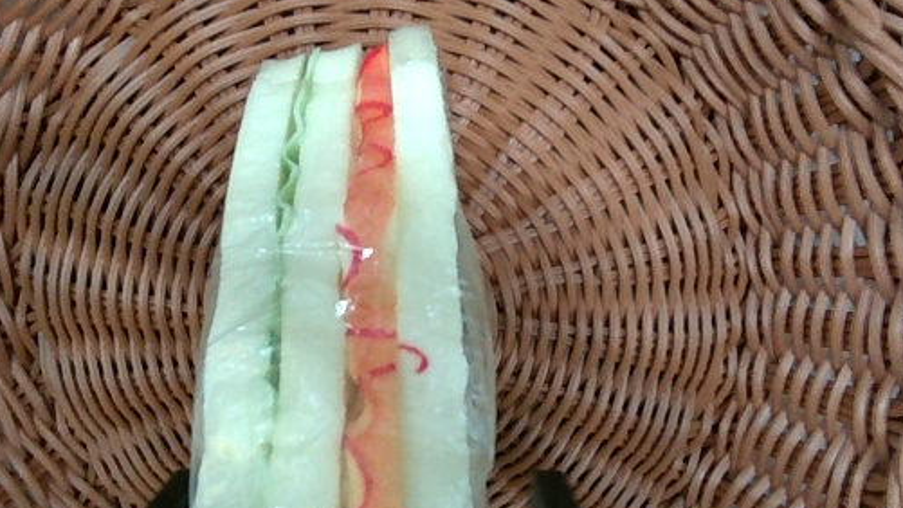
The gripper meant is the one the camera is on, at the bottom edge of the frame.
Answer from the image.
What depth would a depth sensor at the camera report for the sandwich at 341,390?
0.125m
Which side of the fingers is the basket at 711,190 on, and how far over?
0.093m to the right
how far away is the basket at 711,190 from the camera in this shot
0.199m
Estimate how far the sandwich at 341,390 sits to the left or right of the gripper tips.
0.003m to the left
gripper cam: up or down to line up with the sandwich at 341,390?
up
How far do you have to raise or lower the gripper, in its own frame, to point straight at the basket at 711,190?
0.069m up
